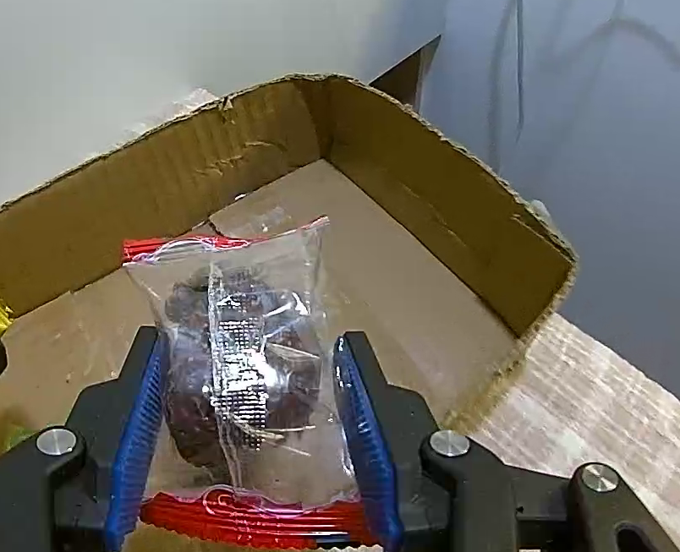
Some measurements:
- Now find how far pixel column 537, row 362 is from pixel column 624, row 245. Give it in centimeters. Roughly is fine. Answer in JSON.
- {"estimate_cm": 52}
- What is the distance between the camera and pixel column 274, row 396? Give it in centimeters. Roughly is fine. Answer in JSON.
- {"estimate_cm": 10}
- As seen in the photo, which lies farther from the camera: pixel column 399, row 119 or pixel column 565, row 61? Answer in JSON.
- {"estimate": "pixel column 565, row 61"}
- Estimate depth: pixel column 537, row 362. Give it in centimeters. Roughly is fine. Answer in JSON.
- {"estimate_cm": 23}
- For this photo, is pixel column 624, row 245 or pixel column 290, row 378 closer to the camera? Answer in JSON.
- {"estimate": "pixel column 290, row 378"}
- How far does the camera sit from pixel column 379, row 183? Give it in centimeters. Roughly is fine. Answer in JSON.
- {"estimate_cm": 27}
